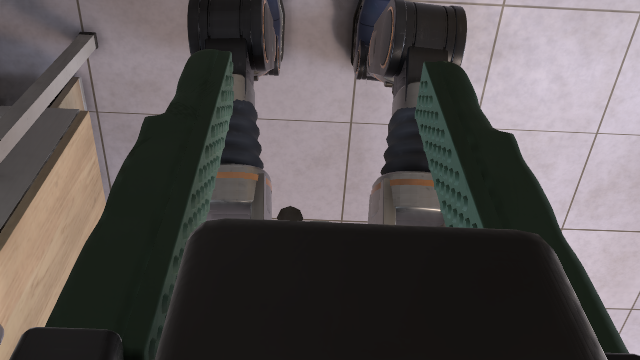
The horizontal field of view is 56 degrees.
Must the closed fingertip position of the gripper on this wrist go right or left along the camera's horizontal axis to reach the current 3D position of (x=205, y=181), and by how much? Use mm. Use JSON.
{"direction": "left", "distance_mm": 25}

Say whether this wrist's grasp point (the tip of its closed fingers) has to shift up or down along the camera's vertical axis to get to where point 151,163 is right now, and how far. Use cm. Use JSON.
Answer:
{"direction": "down", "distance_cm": 2.3}

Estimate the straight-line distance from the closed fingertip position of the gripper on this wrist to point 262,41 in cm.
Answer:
68.7

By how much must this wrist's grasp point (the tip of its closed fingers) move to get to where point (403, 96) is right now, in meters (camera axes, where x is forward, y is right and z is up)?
(0.661, 0.112, 0.088)

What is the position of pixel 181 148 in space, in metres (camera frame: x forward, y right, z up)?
(0.118, -0.027, 0.006)

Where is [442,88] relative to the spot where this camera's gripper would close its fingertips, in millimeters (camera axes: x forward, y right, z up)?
(-18, 28, -4)

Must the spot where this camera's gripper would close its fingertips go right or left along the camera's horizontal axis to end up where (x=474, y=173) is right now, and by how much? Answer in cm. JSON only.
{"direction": "right", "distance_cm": 2.8}

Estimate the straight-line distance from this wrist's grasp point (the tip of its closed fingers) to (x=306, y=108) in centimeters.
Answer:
126.9

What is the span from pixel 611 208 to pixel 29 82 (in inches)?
58.32

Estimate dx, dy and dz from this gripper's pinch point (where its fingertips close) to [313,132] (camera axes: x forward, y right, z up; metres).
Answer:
(1.298, -0.017, 0.088)

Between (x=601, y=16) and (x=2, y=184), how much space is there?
4.038 feet

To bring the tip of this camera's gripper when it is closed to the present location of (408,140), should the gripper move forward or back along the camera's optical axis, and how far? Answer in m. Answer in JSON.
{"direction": "forward", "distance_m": 0.630}

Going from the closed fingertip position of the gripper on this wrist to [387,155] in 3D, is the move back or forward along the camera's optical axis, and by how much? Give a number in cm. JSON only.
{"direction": "forward", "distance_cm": 66.8}

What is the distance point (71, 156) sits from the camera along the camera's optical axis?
1164mm

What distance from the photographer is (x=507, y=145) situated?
0.416 ft

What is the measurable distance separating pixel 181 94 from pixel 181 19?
1.235 m

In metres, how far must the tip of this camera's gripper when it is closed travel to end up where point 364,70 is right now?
1.077

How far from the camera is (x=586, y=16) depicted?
1.306m

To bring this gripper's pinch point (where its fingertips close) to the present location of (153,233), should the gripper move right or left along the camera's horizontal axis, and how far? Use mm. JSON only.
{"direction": "left", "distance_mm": 28}

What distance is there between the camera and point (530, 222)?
105 millimetres
